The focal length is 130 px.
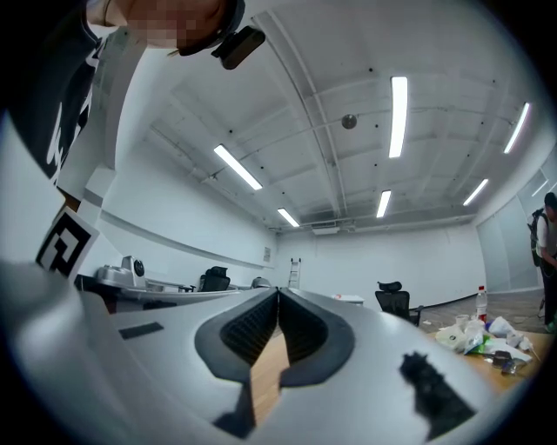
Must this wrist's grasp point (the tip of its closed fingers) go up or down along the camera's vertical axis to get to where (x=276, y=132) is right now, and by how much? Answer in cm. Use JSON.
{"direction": "up", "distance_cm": 175.7}

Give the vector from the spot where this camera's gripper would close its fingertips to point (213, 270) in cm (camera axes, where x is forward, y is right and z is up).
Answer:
(194.9, -114.6, -76.4)

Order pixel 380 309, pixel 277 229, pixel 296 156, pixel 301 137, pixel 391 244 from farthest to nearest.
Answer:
1. pixel 277 229
2. pixel 391 244
3. pixel 380 309
4. pixel 296 156
5. pixel 301 137

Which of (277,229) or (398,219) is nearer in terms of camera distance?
(398,219)

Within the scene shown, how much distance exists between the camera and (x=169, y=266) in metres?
2.23

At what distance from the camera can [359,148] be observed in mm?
2291

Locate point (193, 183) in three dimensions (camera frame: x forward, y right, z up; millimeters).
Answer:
(2830, -2145, 987)

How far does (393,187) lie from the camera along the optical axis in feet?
10.01

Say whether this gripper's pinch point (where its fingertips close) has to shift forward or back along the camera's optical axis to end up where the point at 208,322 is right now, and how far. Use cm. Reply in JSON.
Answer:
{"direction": "back", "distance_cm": 4.1}

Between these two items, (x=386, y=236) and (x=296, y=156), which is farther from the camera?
(x=386, y=236)

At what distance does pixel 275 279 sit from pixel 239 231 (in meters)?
2.64

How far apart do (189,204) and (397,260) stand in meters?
6.23

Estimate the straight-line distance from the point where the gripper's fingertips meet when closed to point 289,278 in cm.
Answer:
536.8

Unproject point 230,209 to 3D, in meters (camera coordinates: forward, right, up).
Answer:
(3.810, -1.519, 0.442)

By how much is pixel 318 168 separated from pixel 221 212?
2.81 meters

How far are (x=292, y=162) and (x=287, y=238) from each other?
11.714 feet

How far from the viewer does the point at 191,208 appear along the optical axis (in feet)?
9.09

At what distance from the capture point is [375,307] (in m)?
3.22

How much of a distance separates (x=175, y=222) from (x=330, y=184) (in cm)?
375.3

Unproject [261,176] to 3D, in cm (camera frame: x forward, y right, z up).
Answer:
(321.5, -48.2, 121.7)

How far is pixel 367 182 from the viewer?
3135 mm

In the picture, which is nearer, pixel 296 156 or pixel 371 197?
pixel 296 156

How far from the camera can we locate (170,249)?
7.582 ft

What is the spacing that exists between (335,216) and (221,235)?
12.260ft

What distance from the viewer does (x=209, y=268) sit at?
307.9 cm

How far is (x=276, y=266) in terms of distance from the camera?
17.945 feet

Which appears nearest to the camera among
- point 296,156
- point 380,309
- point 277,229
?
point 296,156
